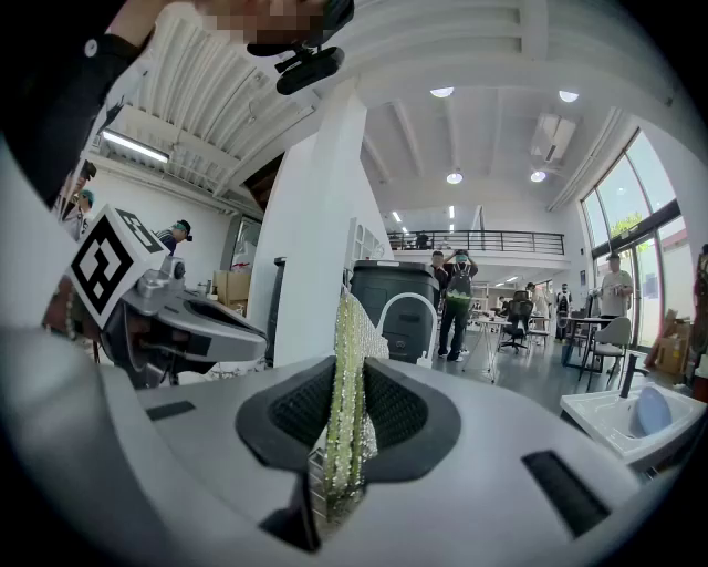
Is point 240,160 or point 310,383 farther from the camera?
point 240,160

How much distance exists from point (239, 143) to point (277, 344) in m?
2.66

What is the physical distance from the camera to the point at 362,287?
42.02 inches

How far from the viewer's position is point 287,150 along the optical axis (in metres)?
1.65

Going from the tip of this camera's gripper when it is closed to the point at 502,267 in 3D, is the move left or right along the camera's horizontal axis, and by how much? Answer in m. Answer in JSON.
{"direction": "right", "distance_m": 4.910}

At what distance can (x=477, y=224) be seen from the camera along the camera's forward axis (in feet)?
15.90

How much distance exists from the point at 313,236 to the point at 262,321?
44.32 inches

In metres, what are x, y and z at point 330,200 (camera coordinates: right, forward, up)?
(-0.119, 0.808, 0.390)

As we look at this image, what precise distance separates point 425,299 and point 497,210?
249.71 inches

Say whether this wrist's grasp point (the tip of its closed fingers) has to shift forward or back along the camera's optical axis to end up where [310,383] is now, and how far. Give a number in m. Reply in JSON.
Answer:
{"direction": "back", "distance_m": 0.037}

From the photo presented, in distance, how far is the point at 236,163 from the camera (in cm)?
191.8

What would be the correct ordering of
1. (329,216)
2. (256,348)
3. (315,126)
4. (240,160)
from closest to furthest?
(256,348) → (329,216) → (315,126) → (240,160)

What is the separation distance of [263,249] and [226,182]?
6.827ft

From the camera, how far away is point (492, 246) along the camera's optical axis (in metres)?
4.54

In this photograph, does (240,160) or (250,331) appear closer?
(250,331)

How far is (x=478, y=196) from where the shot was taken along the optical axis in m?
4.36

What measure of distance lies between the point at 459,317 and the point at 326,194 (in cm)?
230.9

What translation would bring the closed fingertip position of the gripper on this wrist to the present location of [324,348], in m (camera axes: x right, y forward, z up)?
(-0.142, 0.711, -0.320)

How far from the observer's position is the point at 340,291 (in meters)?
0.93

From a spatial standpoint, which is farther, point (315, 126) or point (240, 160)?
point (240, 160)

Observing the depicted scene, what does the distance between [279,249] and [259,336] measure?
160.4 cm

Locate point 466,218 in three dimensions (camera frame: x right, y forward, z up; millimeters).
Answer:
(3974, 5015, 2038)

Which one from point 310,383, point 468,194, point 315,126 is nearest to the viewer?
point 310,383

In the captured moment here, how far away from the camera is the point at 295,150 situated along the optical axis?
1632 mm

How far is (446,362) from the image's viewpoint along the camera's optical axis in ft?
6.58

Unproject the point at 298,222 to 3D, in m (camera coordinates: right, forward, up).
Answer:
(-0.295, 0.839, 0.292)

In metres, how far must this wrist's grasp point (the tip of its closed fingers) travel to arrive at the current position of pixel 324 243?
0.74
